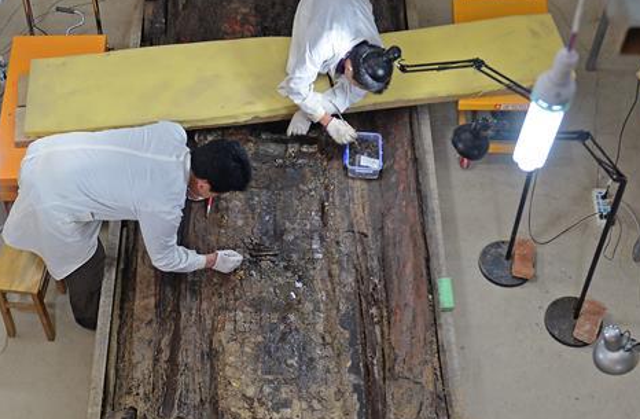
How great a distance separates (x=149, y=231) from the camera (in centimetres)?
430

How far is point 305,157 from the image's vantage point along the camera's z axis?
5.08 meters

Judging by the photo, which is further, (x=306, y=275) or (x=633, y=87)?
(x=633, y=87)

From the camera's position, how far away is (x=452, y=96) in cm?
525

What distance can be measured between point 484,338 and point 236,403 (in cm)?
135

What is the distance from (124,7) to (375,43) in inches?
70.8

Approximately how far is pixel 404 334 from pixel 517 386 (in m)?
0.67

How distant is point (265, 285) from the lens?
14.9 ft

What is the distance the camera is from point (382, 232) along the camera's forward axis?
4838 mm

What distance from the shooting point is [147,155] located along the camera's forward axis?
4360 millimetres

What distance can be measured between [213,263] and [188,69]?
1.25 m

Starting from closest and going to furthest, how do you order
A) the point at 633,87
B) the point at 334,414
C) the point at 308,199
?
1. the point at 334,414
2. the point at 308,199
3. the point at 633,87

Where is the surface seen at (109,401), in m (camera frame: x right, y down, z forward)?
(-0.85, 0.78, 4.32)

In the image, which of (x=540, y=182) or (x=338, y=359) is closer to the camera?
(x=338, y=359)

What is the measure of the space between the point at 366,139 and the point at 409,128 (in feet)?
0.81

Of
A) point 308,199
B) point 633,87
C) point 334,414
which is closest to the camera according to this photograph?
point 334,414

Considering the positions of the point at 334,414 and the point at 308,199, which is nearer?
the point at 334,414

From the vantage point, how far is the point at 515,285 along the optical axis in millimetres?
5128

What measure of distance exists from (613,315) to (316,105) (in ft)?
5.54

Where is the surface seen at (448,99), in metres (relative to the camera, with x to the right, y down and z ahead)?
(0.62, -0.53, 5.26)

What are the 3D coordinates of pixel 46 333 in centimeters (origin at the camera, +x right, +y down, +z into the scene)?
(-125, 56, 489)

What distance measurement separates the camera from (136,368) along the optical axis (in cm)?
434

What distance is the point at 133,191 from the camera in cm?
430
